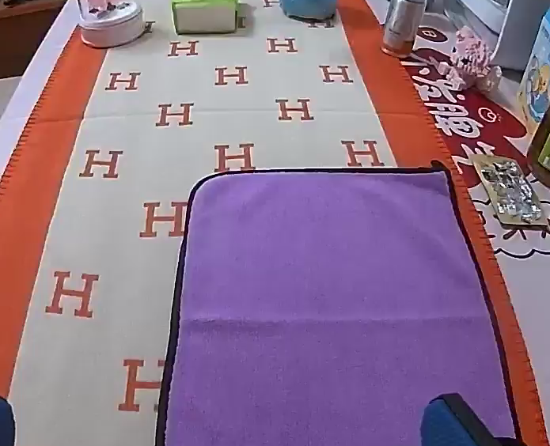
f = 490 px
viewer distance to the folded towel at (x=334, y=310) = 16 inches.
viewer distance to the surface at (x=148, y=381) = 14 inches.
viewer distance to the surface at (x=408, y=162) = 22 inches.
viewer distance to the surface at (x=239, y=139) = 22 inches.
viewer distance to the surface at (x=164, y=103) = 24 inches.
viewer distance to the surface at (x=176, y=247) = 18 inches.
